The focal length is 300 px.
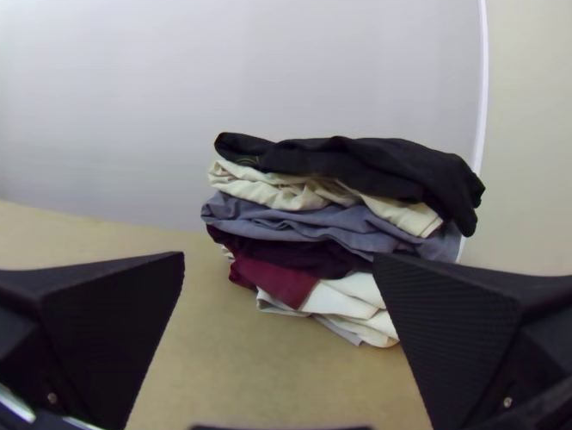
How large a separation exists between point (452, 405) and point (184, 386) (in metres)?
0.225

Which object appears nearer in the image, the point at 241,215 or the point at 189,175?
the point at 241,215

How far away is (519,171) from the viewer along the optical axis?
55.0cm

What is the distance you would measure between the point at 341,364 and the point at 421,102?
601 mm

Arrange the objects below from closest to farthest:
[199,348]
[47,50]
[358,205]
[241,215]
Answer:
[199,348] → [358,205] → [241,215] → [47,50]

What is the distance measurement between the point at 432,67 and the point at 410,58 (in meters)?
0.064

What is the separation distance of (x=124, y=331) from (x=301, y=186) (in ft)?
0.891

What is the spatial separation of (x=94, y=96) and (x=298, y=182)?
56.4cm

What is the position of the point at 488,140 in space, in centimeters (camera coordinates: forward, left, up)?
(62.4, -53.4, 17.9)

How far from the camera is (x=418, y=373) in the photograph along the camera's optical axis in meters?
0.076

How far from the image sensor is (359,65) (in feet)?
1.890

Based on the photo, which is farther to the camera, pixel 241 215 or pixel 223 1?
pixel 223 1

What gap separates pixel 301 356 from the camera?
0.273 metres

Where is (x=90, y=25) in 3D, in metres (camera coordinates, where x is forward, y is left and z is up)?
(0.486, 0.478, 0.443)

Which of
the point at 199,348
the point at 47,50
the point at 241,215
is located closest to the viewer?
the point at 199,348

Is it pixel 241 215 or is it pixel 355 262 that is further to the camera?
pixel 241 215

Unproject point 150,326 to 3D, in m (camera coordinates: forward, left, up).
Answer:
(0.077, 0.040, -0.034)

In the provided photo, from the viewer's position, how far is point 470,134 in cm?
64.6

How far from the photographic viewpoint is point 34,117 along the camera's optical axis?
534mm

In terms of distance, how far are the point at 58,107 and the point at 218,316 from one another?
65.3 centimetres

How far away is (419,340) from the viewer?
0.248 feet

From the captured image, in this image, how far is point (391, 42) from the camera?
562mm

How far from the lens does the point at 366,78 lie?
23.08 inches
